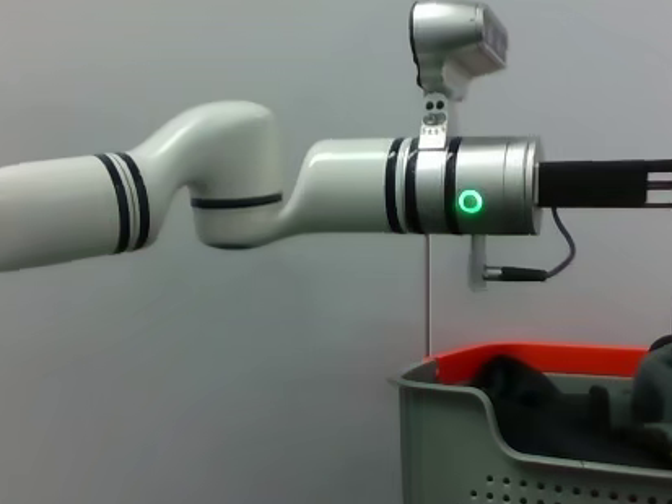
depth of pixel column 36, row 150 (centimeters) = 83
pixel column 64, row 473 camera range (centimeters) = 83
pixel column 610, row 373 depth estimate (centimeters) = 82
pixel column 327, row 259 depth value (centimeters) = 84
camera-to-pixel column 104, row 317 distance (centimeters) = 83
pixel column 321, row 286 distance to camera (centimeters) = 84
